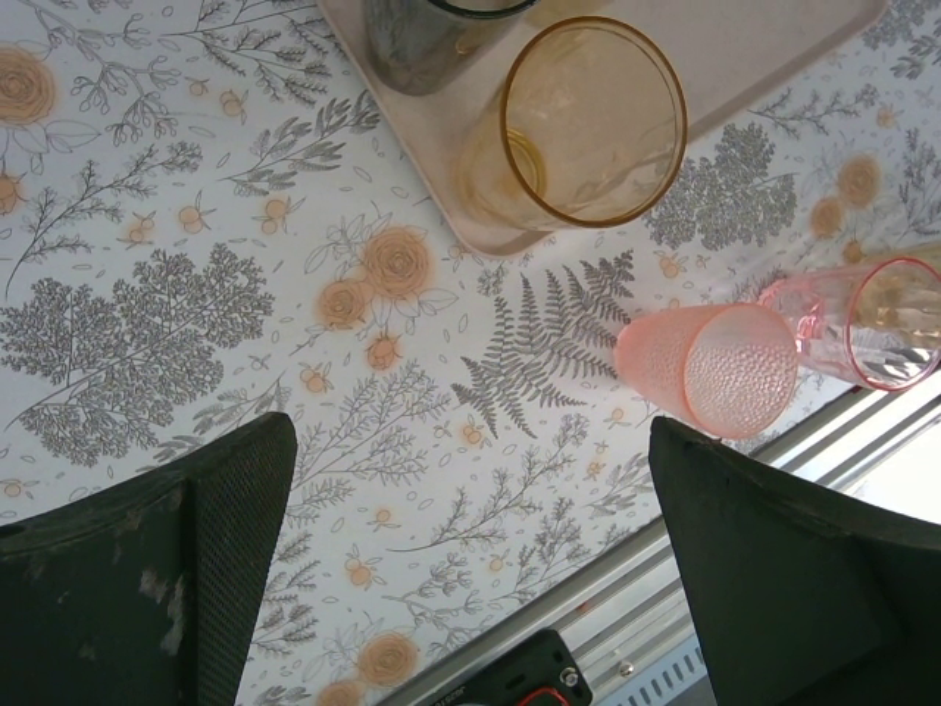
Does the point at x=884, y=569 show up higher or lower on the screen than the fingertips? The point at x=884, y=569 is lower in the shot.
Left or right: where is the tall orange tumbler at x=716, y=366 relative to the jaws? Easy: right.
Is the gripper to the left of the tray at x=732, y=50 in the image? Yes
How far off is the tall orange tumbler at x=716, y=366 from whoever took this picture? That's 31.9 cm.
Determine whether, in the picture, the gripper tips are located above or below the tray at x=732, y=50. In the picture, the gripper tips are below the tray at x=732, y=50.
